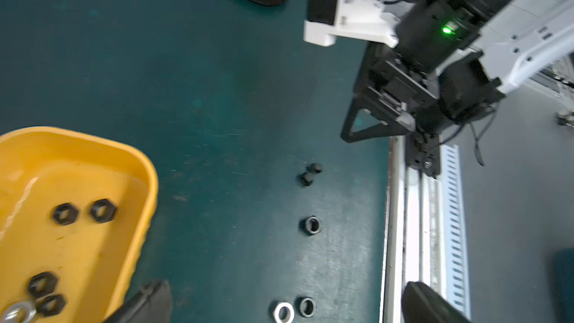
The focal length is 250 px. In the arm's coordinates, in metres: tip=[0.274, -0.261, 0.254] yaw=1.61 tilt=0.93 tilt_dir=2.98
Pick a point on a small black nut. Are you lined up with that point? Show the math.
Small black nut: pixel (43, 283)
Going straight down, the gripper lands at: (236, 283)
Gap right in the picture ~ -0.200 m
Gap up in the picture ~ 0.002 m
Picture right, in the arm's axes = (cos(yaw), sin(yaw)) = (cos(1.61), sin(1.61)) = (-0.039, 0.999)
Picture up, in the arm's axes = (-sin(yaw), cos(yaw)) = (-0.999, -0.039)
Move = gap right * picture right + gap up * picture up = -0.200 * (-0.039, 0.999) + 0.002 * (-0.999, -0.039) = (0.006, -0.200) m
Target = tip + move = (0.274, -0.261) + (0.006, -0.200) = (0.280, -0.461) m
Distance to move = sqrt(0.006**2 + (-0.200)**2) = 0.200 m
Lined up (within 0.02 m)? 0.200 >= 0.02, so no
